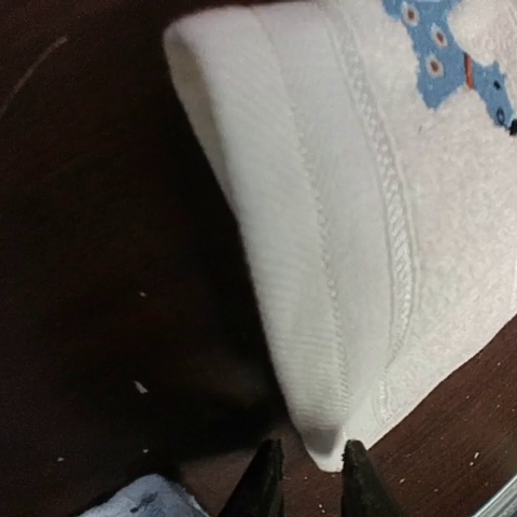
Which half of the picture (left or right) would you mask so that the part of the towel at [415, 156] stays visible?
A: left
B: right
A: left
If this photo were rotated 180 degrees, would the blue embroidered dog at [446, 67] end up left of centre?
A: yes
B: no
A: yes
